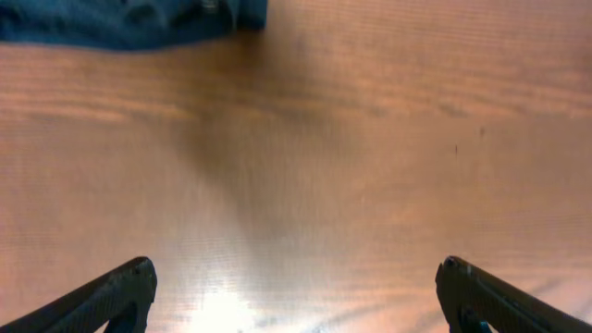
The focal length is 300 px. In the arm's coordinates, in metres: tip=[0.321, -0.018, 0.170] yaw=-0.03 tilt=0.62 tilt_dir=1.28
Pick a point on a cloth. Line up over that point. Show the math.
Cloth: at (114, 24)
Going straight down, the gripper lands at: (260, 231)
Offset right in the picture ≈ -0.114 m
Offset up in the picture ≈ 0.151 m
Picture right, in the arm's axes = (cos(yaw), sin(yaw)) = (cos(-0.03), sin(-0.03)) = (1.000, -0.030)
Picture up, in the arm's axes = (-sin(yaw), cos(yaw)) = (0.030, 1.000)
Move = offset right × picture right + offset up × picture up = -0.114 × (1.000, -0.030) + 0.151 × (0.030, 1.000) = (-0.109, 0.154) m
Target = tip + move = (0.321, -0.018) + (-0.109, 0.154) = (0.212, 0.136) m
Distance to move = √((-0.109)² + 0.154²) = 0.189 m
Already lined up (within 0.02 m)? 0.189 ≥ 0.02, so no
